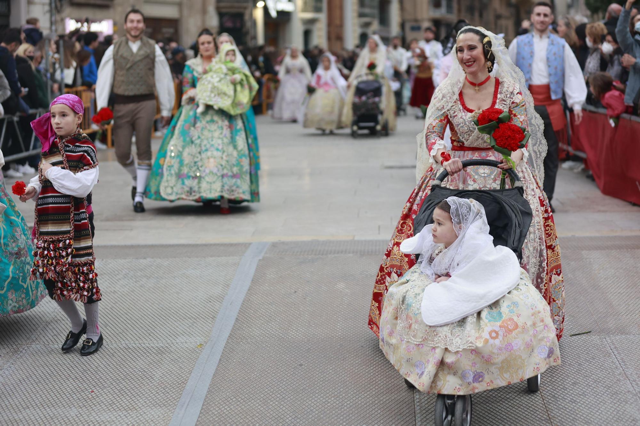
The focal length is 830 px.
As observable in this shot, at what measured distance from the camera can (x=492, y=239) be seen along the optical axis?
342 centimetres

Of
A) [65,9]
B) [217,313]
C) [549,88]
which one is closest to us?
[217,313]

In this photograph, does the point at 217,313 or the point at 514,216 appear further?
the point at 217,313

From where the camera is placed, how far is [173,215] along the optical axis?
822 cm

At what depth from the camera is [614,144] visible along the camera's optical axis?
8375 mm

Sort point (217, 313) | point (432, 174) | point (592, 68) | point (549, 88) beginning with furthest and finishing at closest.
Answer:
point (592, 68)
point (549, 88)
point (217, 313)
point (432, 174)

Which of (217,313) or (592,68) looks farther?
(592,68)

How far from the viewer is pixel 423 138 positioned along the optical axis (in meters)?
4.59

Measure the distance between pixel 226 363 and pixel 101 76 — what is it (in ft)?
15.5

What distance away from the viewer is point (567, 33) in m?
11.0

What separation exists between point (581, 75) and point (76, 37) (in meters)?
10.4

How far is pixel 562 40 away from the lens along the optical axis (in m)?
7.39

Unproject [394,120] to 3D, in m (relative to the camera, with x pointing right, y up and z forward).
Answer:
(1.45, 1.81, 16.23)

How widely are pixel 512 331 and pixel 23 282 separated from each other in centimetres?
274

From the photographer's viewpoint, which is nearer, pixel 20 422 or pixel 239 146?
pixel 20 422

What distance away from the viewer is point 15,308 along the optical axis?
4539 millimetres

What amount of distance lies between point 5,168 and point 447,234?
29.5ft

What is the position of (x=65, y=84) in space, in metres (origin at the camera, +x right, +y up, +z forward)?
(-4.33, 2.19, 14.23)

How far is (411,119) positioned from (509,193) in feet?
55.5

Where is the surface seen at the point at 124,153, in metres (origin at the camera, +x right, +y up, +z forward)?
(-1.94, 0.59, 8.29)

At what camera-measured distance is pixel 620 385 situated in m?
3.89

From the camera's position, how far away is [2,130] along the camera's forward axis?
34.1 feet

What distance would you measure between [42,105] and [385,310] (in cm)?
880
